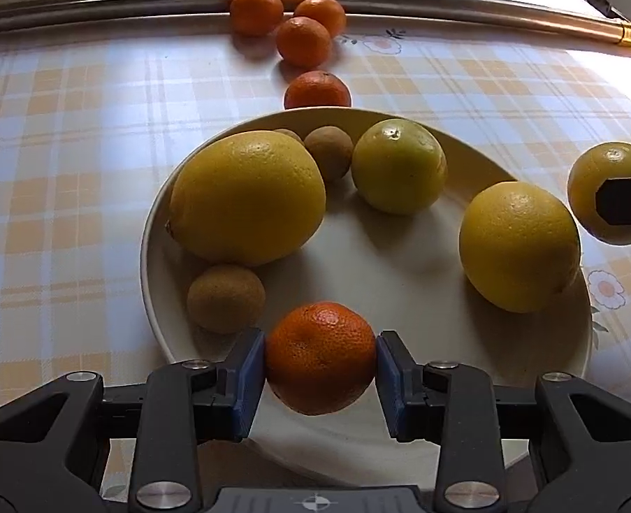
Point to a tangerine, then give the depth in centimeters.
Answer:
[321, 355], 14.2 centimeters

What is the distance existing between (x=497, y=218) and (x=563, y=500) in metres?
0.169

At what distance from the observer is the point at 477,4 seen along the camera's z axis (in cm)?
42.6

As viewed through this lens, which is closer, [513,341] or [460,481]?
[460,481]

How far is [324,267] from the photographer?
23.6 centimetres

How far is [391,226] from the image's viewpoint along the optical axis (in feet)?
0.847

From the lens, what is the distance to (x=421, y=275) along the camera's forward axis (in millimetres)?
243

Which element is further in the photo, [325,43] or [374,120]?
[325,43]

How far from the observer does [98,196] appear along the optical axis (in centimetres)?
24.4

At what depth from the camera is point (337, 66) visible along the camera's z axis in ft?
1.160

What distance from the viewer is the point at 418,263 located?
0.814 feet

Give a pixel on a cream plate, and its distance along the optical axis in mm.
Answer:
[386,458], 175 mm

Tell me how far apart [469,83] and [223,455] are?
318mm

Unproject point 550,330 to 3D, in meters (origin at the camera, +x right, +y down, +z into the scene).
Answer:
(0.107, 0.035, 0.221)

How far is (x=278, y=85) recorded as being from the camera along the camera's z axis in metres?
0.325

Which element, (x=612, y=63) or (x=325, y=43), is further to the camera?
(x=612, y=63)

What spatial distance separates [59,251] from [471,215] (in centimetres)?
18.7

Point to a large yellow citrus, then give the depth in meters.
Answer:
(249, 198), 0.195 meters

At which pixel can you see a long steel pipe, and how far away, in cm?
(48, 8), 31.6 cm

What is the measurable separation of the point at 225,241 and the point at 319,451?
86mm

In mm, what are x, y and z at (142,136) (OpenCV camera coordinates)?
(-97, -66, 275)
